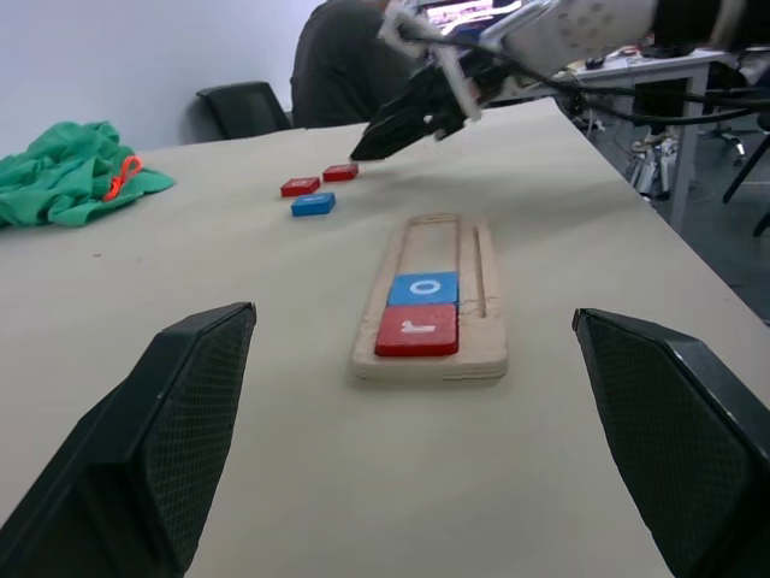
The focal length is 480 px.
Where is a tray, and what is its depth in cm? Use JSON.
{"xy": [481, 335], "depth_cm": 18.3}
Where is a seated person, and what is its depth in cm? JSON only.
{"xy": [350, 66], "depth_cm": 94.5}
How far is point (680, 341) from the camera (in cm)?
7.3
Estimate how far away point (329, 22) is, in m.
0.93
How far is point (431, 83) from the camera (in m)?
0.35
